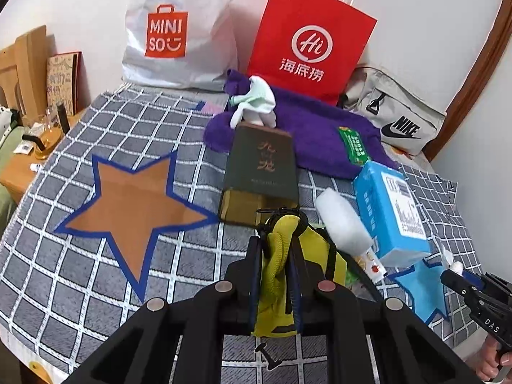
With respect to the dark open box located at <259, 175>, the grey checked cloth located at <97, 283> is positioned to the left in the frame.
In this shot, the vertical image direction of the grey checked cloth located at <97, 283> with respect to the dark open box located at <259, 175> is down.
